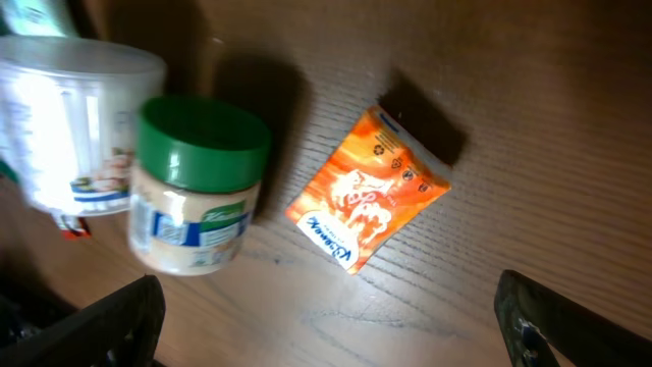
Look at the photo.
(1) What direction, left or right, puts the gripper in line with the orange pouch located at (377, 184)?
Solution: Right.
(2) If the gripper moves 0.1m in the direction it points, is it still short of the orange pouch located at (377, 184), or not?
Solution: No.
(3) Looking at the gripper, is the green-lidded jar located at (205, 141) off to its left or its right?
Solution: Left.
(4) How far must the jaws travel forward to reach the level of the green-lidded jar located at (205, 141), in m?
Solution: 0.07m.
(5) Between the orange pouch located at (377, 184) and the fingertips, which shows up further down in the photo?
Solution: The fingertips.
